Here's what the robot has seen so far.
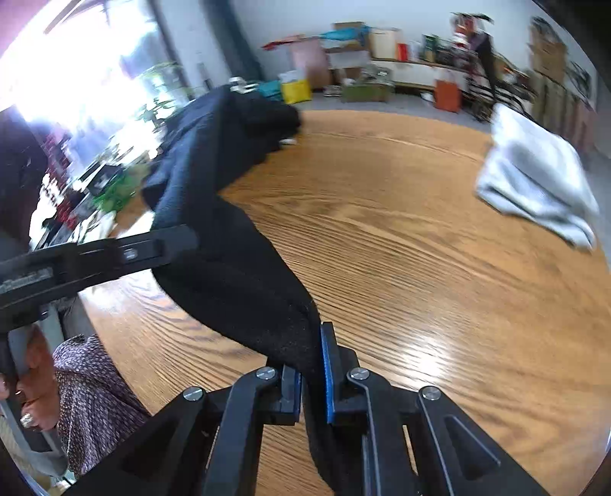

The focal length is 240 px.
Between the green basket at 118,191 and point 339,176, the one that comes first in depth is point 339,176.
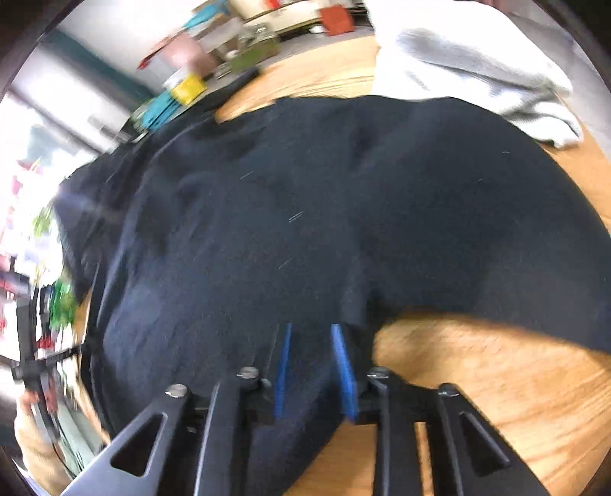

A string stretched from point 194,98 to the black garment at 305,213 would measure 90 inches.
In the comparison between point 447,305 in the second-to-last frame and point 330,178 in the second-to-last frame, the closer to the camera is point 447,305 in the second-to-last frame.
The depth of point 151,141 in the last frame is 9 inches.
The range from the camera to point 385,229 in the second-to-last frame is 10 inches.
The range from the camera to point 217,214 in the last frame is 7 inches.
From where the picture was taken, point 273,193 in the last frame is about 6 inches away.
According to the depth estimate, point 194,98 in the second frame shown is 62 inches from the camera.
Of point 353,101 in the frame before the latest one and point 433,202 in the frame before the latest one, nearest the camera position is point 433,202 in the frame before the latest one.
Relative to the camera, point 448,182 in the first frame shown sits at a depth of 11 inches.
